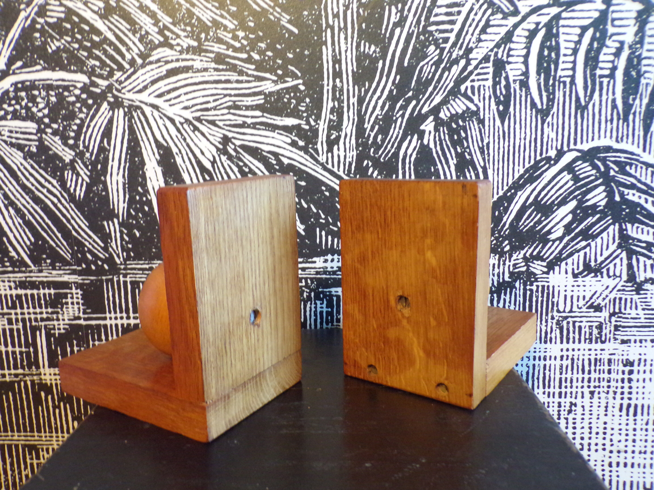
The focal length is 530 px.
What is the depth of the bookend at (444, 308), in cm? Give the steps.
Opposite edges: (440, 180), (440, 401)
True size: about 16.4 cm
Apparent size = 401 - 180 = 221 px
Distance = focal length * true size / apparent size = 530 * 16.4 / 221 = 39.3 cm
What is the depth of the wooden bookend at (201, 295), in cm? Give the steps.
Opposite edges: (204, 182), (203, 441)
True size: about 17.4 cm
Apparent size = sqrt((204 - 203)^2 + (441 - 182)^2) = 259 px
Distance = focal length * true size / apparent size = 530 * 17.4 / 259 = 35.6 cm
